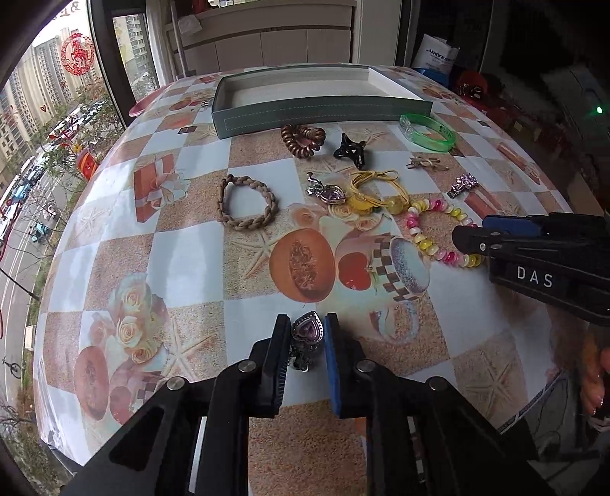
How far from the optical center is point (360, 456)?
8.9cm

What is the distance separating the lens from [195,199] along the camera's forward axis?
0.601ft

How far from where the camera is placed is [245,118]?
0.222m

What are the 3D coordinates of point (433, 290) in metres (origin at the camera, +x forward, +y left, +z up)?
(0.137, -0.082, -0.020)

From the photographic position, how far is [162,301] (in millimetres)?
134

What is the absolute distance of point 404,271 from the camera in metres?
0.146

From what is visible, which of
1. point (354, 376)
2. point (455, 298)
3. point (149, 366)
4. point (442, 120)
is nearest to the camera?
point (354, 376)

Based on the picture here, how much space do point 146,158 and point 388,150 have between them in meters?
0.281

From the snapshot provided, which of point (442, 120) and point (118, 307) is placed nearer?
point (118, 307)

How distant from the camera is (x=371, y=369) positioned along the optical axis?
76 mm

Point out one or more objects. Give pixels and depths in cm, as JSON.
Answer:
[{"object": "pink bowl", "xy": [143, 105], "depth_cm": 81.7}, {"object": "table", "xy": [183, 267], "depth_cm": 14.8}, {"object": "purple heart pendant", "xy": [306, 330], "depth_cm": 12.4}]

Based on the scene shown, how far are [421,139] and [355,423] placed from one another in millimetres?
276

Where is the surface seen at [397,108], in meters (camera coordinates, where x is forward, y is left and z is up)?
(0.243, -0.117, 0.198)

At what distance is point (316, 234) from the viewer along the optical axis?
0.530 feet

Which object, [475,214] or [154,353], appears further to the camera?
[475,214]

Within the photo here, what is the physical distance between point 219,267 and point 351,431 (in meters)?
0.128

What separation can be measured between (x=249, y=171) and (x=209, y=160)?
0.181ft

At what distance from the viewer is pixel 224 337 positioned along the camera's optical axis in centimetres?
12.5
